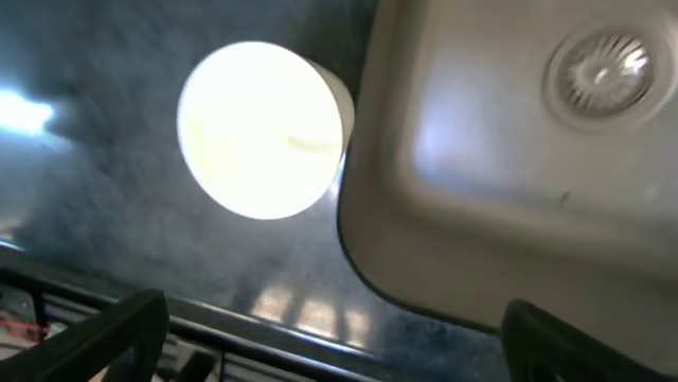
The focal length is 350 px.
Q: whether the surface at (70, 296) is farther from the viewer than the surface at (377, 364)
Options: Yes | No
A: Yes
Q: How far does the camera sit from the surface at (107, 348)?
Options: 70 mm | 21 mm | 38 mm | 11 mm
A: 70 mm
Q: Give an estimate of the distance between the surface at (109, 281) and the surface at (173, 246).
Options: 88 mm | 187 mm | 857 mm | 401 mm
A: 88 mm
Q: What is the distance between the surface at (107, 348) and the surface at (24, 252), measured point to point?
Options: 656 mm | 359 mm
A: 359 mm
Q: What's the depth to the surface at (109, 281)?
Options: 634 mm | 159 mm | 317 mm | 1268 mm
A: 317 mm
Q: i need the depth for the surface at (173, 246)
Options: 287 mm | 757 mm | 466 mm | 1230 mm
A: 287 mm
Q: depth from camera for the surface at (172, 308)
Options: 310 mm | 197 mm | 488 mm | 125 mm
A: 310 mm
Q: Let me check the distance from the surface at (70, 296) to the surface at (377, 364).
Options: 301 mm | 547 mm
A: 301 mm
